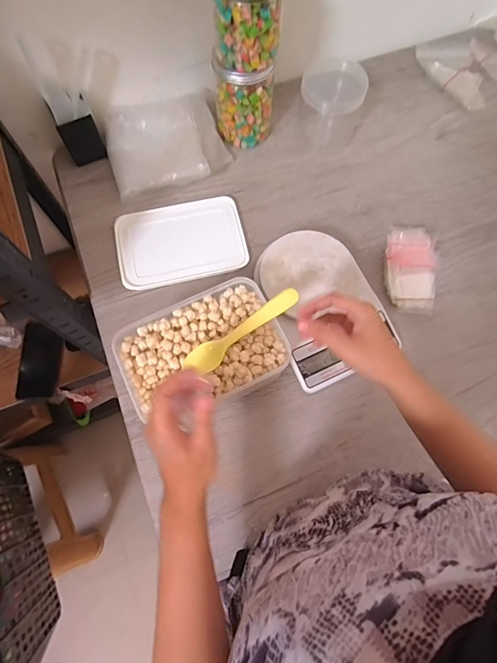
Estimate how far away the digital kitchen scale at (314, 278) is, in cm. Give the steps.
Edges: (282, 235), (351, 374)
Physical size across the line of sight ≈ 21.4 cm
Size in the image = √((351 - 282)² + (374 - 235)²) = 155 px
Focal length ≈ 380 px
Distance from the camera = focal length × physical size / size in the image = 380 × 21.4 / 155 = 52.5 cm
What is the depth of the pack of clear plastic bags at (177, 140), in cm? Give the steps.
Edges: (108, 157), (216, 127)
Physical size across the line of sight ≈ 17.6 cm
Size in the image = √((216 - 108)² + (157 - 127)²) = 112 px
Distance from the camera = focal length × physical size / size in the image = 380 × 17.6 / 112 = 59.7 cm
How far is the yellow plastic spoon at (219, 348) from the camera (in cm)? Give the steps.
Edges: (188, 369), (295, 289)
Physical size across the line of sight ≈ 15.2 cm
Size in the image = √((295 - 188)² + (369 - 289)²) = 134 px
Distance from the camera = focal length × physical size / size in the image = 380 × 15.2 / 134 = 43.1 cm
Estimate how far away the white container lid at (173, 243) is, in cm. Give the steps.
Edges: (117, 256), (243, 230)
Physical size across the line of sight ≈ 19.3 cm
Size in the image = √((243 - 117)² + (256 - 230)²) = 129 px
Distance from the camera = focal length × physical size / size in the image = 380 × 19.3 / 129 = 56.9 cm
